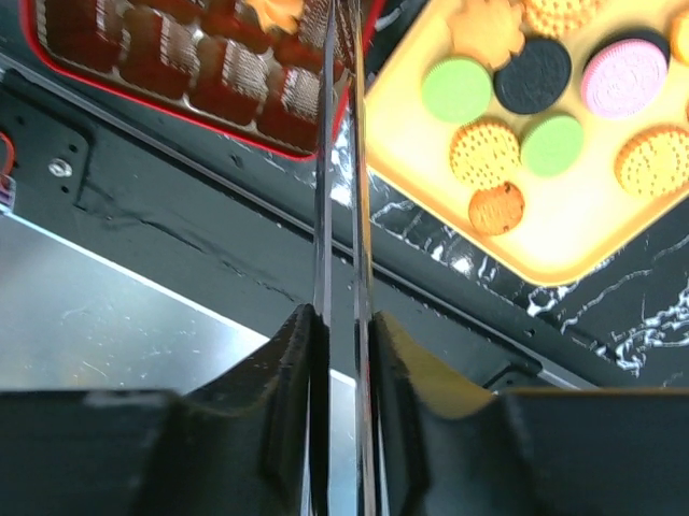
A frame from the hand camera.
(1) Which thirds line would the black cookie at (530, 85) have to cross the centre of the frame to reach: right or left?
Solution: Left
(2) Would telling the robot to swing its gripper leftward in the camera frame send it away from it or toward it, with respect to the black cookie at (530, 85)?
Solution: Away from it
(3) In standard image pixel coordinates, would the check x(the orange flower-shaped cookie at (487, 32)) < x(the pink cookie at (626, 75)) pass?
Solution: Yes
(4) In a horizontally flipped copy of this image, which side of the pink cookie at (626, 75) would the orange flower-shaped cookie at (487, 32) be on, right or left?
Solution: Right
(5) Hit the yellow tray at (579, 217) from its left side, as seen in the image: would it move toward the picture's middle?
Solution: No
